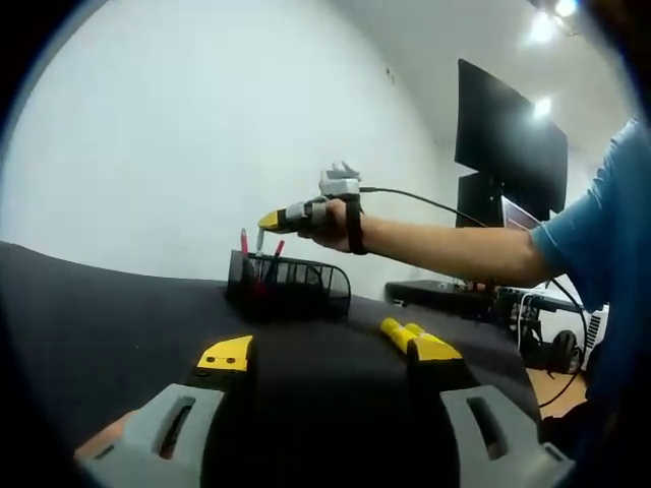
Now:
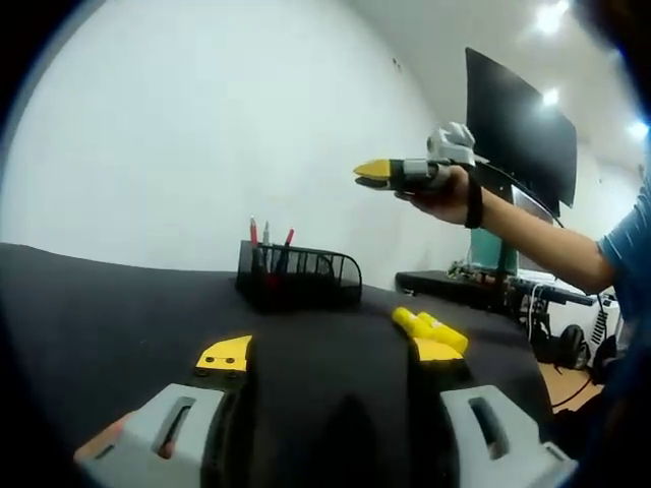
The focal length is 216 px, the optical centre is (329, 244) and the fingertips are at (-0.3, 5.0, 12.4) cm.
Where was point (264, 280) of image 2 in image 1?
[254, 289]
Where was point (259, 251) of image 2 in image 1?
[249, 261]
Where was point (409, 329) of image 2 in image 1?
[397, 339]
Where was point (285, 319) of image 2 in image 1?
[275, 328]
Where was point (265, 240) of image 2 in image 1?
[258, 250]
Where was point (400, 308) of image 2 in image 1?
[388, 319]
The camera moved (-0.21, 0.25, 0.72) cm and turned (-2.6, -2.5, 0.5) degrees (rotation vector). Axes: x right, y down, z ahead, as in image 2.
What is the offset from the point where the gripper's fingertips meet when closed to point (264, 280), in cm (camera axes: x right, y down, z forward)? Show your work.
Same point in image 1: (254, 289)
Lens distortion: small
Without the rotation = (254, 289) rotated by (2.6, 2.5, -0.5) degrees = (265, 279)
Parallax in x = 265 - 264 = 1 px, too small to triangulate
Estimated depth: about 34.9 cm
Right of the camera: about -10.9 cm
Down from the camera: about 6.0 cm
Offset = (right, down, depth) - fingertips = (-10.9, 6.0, 34.9) - (-0.3, 5.0, 12.4) = (-10.6, 1.0, 22.5) cm
If I closed now, would that point be between the fingertips? no
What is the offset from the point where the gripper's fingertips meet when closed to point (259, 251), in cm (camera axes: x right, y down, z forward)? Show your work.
Same point in image 1: (249, 261)
Lens distortion: small
Without the rotation = (249, 261) rotated by (2.6, 2.5, -0.5) degrees = (260, 252)
Parallax in x = 260 - 259 = 1 px, too small to triangulate
Estimated depth: about 34.7 cm
Right of the camera: about -11.7 cm
Down from the camera: about 1.1 cm
Offset = (right, down, depth) - fingertips = (-11.7, 1.1, 34.7) - (-0.3, 5.0, 12.4) = (-11.4, -3.9, 22.3) cm
If I closed now, would that point be between the fingertips? no
